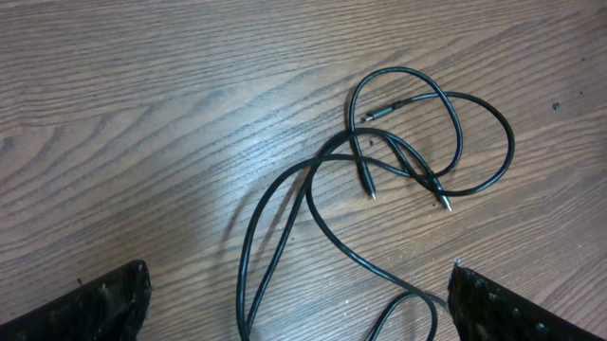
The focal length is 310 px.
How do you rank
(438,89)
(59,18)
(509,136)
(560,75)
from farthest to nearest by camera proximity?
(560,75), (509,136), (438,89), (59,18)

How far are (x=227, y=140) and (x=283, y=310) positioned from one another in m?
0.145

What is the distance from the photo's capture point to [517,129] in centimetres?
33.3

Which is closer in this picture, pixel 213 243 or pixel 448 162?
pixel 213 243

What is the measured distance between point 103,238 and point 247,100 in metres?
0.148

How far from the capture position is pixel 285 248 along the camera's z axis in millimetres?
255

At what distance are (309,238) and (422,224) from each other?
0.112 metres

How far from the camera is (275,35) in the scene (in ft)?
0.876

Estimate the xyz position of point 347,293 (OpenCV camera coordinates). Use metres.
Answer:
(0.037, 0.106, 0.266)

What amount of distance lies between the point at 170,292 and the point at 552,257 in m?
0.384

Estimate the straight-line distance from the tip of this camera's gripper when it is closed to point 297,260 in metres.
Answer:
0.166

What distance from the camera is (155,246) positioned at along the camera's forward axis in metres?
0.228

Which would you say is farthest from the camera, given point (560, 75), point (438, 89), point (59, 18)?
point (560, 75)

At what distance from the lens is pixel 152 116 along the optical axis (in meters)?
0.235

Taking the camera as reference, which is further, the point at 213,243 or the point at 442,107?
the point at 442,107

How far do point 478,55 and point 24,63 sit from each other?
1.320ft

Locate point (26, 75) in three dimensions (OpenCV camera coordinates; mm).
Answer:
(-196, -68, 215)

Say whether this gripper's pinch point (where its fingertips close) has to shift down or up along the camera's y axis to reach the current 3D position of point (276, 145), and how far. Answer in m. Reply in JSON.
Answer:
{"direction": "up", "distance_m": 0.055}

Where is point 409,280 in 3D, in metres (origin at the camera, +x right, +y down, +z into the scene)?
(0.097, 0.101, 0.283)

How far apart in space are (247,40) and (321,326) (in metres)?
0.250

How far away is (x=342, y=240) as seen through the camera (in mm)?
269

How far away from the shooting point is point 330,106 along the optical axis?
0.904 ft

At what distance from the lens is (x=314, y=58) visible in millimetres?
275

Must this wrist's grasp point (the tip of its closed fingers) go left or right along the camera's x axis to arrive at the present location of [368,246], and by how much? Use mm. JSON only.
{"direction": "right", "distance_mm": 58}

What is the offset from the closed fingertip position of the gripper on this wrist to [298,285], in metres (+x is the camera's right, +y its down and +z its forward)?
(-0.004, 0.061, 0.160)

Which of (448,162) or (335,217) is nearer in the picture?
(335,217)

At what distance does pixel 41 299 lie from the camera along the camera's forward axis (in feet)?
0.680
